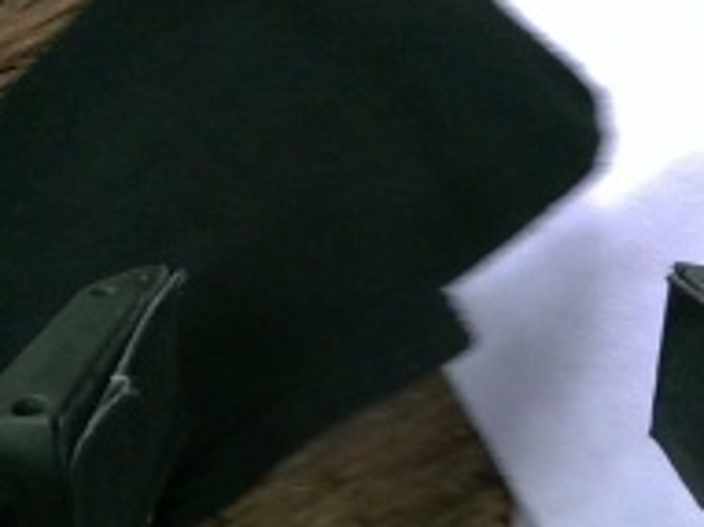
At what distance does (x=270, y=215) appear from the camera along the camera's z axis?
0.131 meters

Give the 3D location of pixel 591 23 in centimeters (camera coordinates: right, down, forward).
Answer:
(4.7, -4.7, 15.8)

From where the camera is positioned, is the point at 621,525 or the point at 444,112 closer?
the point at 444,112

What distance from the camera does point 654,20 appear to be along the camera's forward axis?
15.8cm

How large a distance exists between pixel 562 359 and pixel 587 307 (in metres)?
0.012

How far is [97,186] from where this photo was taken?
0.135m

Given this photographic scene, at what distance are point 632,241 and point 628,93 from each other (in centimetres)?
2.9

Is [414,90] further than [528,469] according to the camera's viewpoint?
No

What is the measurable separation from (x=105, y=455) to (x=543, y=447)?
0.367 ft

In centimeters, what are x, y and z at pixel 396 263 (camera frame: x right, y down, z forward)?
(0.7, 0.0, 13.2)

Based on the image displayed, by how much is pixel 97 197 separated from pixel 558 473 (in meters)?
0.106

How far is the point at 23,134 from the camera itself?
14.1 centimetres

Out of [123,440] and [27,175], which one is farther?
[27,175]

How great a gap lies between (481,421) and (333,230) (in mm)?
59

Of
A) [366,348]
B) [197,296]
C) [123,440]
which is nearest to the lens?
[123,440]

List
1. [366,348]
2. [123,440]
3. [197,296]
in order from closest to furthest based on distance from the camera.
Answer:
[123,440] → [197,296] → [366,348]

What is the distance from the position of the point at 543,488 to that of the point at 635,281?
0.152 feet

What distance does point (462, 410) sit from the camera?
0.166 metres

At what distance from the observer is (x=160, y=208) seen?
0.133m

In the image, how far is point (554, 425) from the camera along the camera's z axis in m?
0.165

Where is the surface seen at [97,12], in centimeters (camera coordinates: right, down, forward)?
(-4.5, -4.5, 14.1)

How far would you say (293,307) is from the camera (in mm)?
134

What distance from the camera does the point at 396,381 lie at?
6.32 inches
